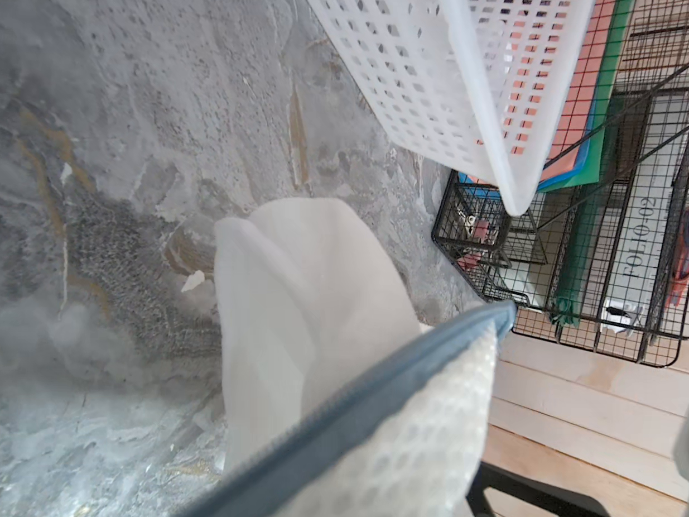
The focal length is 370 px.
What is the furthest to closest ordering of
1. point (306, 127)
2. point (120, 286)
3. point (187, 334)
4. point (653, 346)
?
point (653, 346), point (306, 127), point (187, 334), point (120, 286)

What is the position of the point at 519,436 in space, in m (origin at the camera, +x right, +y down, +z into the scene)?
(0.324, 0.310, 0.640)

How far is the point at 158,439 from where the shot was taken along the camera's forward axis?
0.18 m

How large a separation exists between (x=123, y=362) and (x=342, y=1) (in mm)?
179

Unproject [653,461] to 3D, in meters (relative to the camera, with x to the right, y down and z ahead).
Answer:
(0.498, 0.305, 0.530)

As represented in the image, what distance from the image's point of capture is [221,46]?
7.20 inches

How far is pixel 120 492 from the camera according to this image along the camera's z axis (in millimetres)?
172

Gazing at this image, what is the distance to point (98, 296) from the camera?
0.517 ft

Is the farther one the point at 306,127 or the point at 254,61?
the point at 306,127

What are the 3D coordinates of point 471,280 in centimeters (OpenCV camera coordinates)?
(16.2, 2.8, 46.0)

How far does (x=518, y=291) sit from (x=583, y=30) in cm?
28.9

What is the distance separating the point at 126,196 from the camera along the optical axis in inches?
6.34

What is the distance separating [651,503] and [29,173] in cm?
79.9

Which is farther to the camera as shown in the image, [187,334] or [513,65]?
[513,65]

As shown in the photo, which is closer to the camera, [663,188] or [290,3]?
[290,3]

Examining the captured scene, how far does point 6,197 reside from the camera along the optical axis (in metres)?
0.14

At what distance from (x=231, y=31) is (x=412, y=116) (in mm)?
102

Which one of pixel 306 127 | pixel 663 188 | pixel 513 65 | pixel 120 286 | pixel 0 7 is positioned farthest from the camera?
pixel 663 188

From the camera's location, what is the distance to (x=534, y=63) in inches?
10.54

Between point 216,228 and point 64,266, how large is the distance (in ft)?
0.20

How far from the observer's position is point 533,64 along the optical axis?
0.878 ft

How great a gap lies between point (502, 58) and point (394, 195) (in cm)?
11.9

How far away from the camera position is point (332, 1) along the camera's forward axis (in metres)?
0.19
